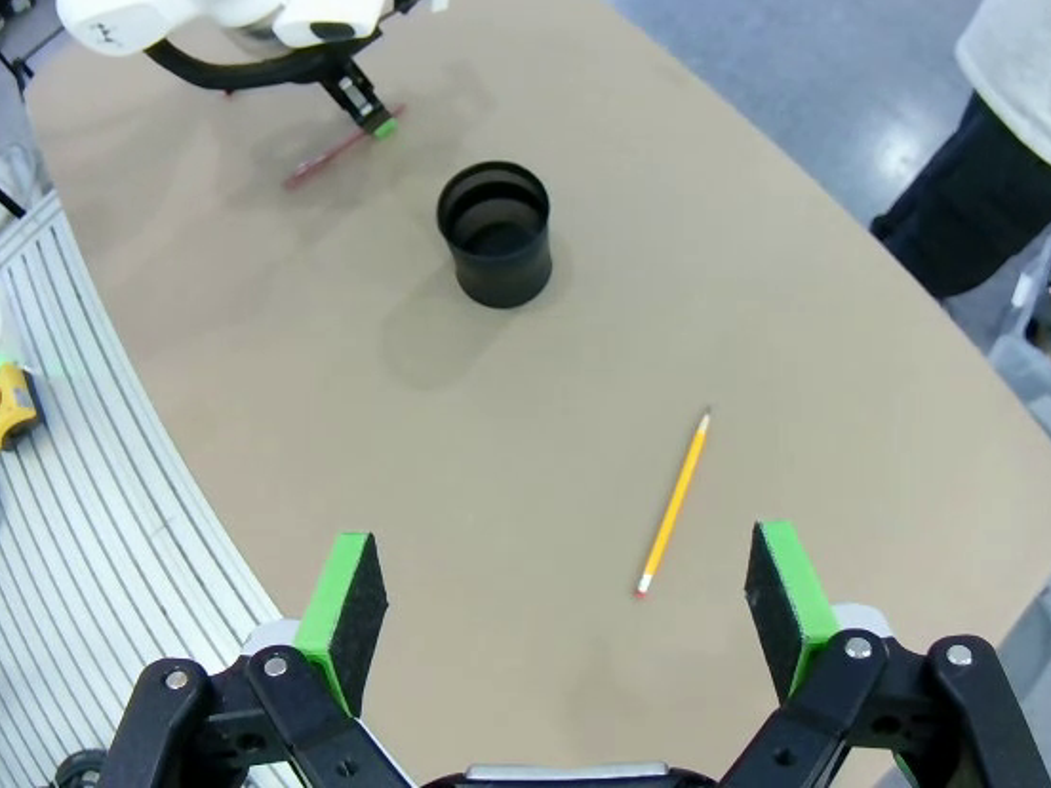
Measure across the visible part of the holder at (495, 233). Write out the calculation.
Real size ~ 11.9 cm
Opposite edges: (490, 160), (498, 307)
Apparent size = sqrt((498 - 490)**2 + (307 - 160)**2) = 147 px
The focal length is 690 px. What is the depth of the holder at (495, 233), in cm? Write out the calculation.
Depth = focal length * real size / apparent size = 690 * 11.9 / 147 = 55.9 cm
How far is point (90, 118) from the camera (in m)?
0.654
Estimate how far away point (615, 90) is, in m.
0.640
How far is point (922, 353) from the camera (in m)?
0.553
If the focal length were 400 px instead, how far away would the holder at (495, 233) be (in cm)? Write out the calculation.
Depth = focal length * real size / apparent size = 400 * 11.9 / 147 = 32.4 cm
